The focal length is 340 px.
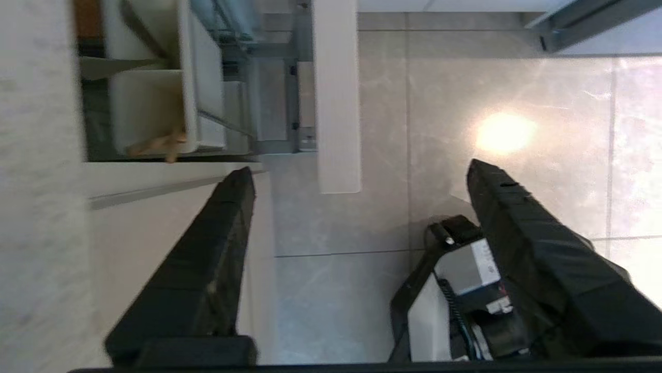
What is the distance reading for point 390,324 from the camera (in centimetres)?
96.9

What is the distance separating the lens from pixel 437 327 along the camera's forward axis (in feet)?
2.355

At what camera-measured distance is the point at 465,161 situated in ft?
3.061

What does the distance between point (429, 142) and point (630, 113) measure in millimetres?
589

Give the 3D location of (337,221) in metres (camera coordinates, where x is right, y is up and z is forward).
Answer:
(0.019, -0.084, 0.932)

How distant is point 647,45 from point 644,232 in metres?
0.526

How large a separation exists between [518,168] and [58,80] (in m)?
1.045

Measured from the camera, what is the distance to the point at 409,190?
3.067 ft

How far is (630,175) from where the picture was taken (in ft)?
3.149

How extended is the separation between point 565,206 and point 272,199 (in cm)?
84.1

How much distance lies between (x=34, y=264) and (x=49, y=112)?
0.139 ft

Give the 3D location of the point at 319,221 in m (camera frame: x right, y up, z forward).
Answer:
(-0.031, -0.082, 0.929)

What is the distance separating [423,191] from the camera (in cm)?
93.8

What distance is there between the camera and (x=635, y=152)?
95.3cm

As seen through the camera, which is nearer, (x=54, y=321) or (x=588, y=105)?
(x=54, y=321)

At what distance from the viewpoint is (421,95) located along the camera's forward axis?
0.905m

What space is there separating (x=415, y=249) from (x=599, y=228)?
1.820 feet

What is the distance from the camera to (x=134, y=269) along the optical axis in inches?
7.12

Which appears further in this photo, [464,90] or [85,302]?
[464,90]

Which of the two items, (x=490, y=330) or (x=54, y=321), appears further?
(x=490, y=330)

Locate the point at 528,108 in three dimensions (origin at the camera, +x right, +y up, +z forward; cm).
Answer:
(55.3, 23.1, 92.7)
